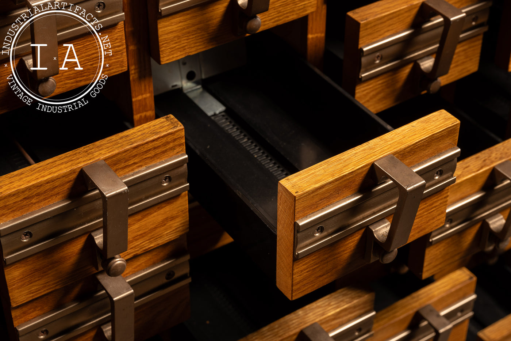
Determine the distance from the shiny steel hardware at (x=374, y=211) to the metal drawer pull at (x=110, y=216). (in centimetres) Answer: 23.3 cm
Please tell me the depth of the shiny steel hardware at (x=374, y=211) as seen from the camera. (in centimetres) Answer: 98.8 cm
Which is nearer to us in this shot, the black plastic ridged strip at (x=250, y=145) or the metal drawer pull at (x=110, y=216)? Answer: The metal drawer pull
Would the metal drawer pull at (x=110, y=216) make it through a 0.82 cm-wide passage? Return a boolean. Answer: False
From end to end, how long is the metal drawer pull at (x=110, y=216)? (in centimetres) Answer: 9.3 cm
